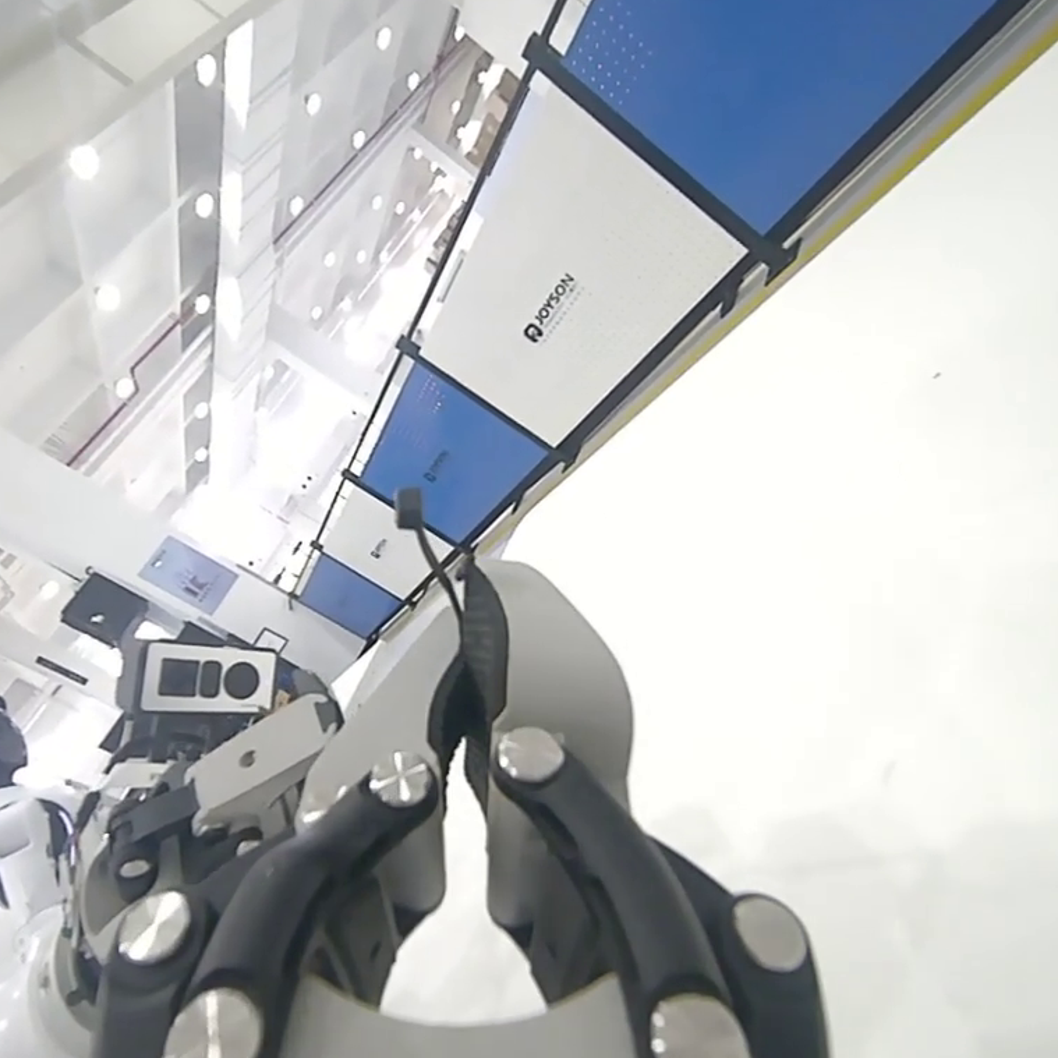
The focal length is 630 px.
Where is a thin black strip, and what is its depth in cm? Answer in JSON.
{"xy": [541, 52], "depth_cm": 196.7}
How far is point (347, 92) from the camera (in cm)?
725.7
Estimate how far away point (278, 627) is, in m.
5.637
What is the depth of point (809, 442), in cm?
31.9
